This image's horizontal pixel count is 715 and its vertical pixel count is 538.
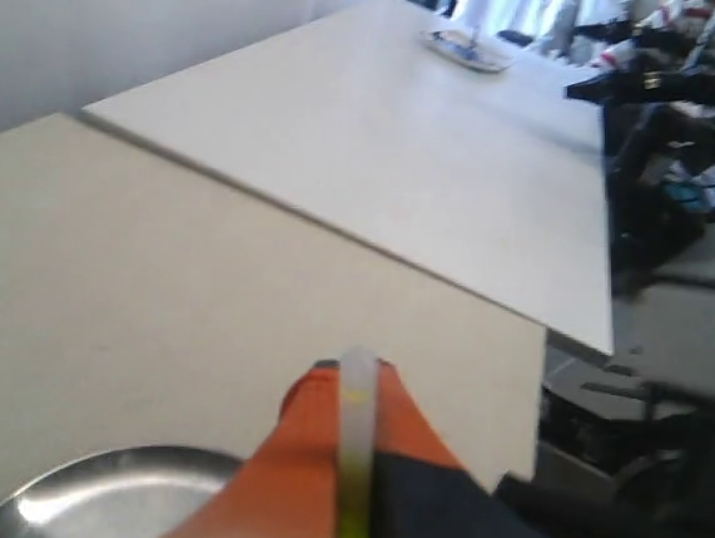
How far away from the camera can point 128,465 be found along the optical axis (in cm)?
44.4

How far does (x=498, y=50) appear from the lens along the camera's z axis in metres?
1.787

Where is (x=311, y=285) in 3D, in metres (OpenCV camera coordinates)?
(-0.051, 0.018, 0.682)

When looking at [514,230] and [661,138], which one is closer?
[514,230]

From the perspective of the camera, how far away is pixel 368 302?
68.8cm

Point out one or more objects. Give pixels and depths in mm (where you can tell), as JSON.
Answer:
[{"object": "plate", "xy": [77, 494], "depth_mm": 422}, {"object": "stick", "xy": [353, 469]}]

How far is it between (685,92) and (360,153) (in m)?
0.618

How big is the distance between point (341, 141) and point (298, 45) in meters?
0.445

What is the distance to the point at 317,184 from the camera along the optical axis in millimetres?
847

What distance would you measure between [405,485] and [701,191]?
142.7 centimetres

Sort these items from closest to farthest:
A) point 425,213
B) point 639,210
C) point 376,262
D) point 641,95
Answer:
point 376,262, point 425,213, point 641,95, point 639,210

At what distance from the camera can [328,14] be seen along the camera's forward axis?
171.1 cm

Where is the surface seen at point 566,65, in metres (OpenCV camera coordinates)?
(0.659, -0.641, 1.940)

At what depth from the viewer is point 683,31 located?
1.481m

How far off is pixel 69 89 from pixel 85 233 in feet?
1.344

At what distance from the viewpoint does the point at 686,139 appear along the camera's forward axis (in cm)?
115.4

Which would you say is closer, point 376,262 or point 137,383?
point 137,383

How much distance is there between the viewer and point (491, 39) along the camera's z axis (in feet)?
6.196
